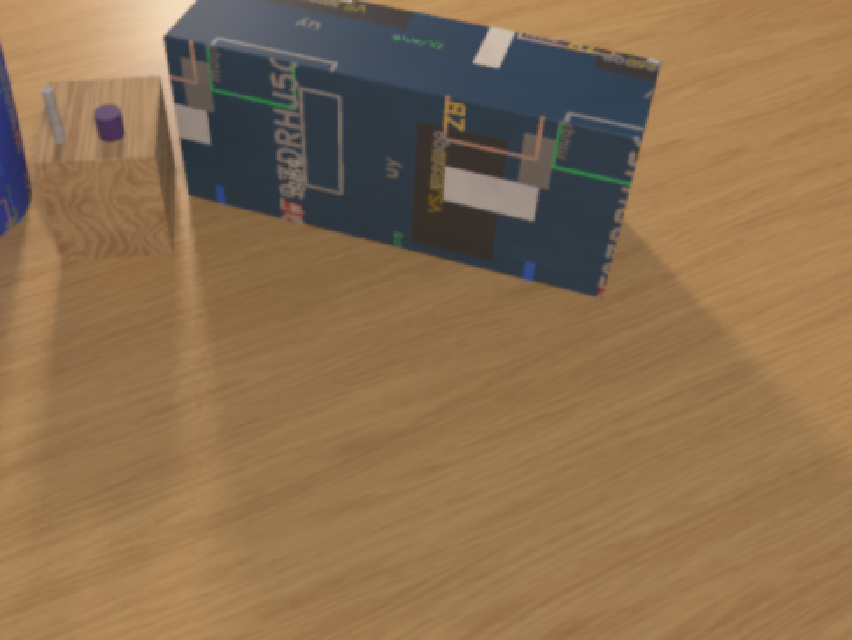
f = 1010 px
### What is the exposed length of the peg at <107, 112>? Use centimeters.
1.4

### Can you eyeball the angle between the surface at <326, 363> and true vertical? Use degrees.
90

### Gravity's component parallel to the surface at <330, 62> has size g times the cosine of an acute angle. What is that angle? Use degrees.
88

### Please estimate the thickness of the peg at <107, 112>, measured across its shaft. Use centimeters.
1.3

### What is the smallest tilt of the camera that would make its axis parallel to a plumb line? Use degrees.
41

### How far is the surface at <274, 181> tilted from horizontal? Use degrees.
90

